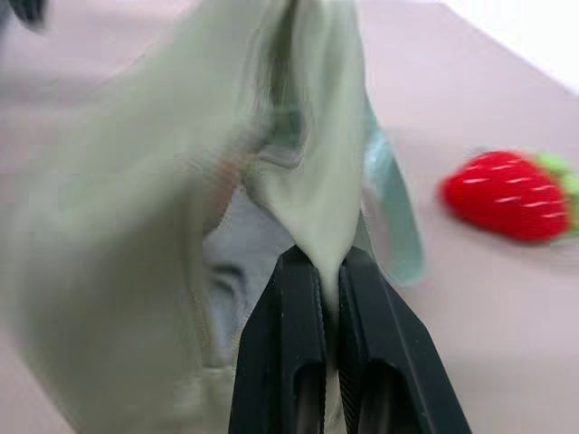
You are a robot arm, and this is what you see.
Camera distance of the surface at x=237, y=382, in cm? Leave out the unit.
5.9

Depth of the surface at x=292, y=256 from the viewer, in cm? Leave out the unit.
7.7

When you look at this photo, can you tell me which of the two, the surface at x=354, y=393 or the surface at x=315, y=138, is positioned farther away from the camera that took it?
surface at x=315, y=138

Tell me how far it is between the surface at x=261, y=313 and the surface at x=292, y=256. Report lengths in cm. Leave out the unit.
1.5

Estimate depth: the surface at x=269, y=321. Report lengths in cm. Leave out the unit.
6.6

